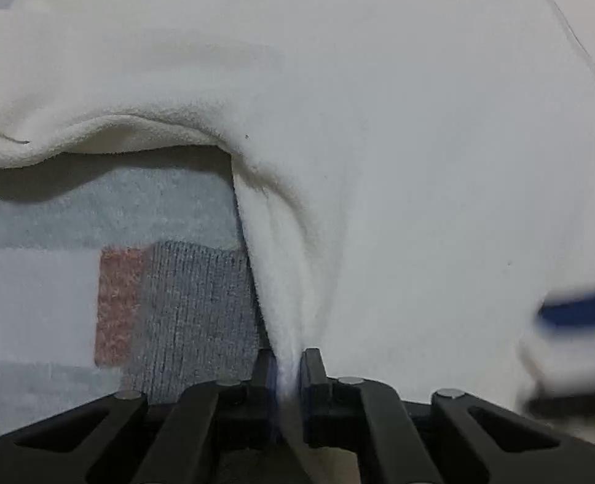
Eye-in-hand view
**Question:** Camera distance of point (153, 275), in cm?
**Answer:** 20.4 cm

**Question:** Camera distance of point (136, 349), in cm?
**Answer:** 19.4 cm

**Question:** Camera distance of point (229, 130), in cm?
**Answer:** 19.3 cm

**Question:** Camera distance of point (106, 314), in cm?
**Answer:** 19.7 cm

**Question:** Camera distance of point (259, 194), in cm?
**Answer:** 18.9 cm

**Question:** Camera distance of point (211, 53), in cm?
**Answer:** 21.1 cm

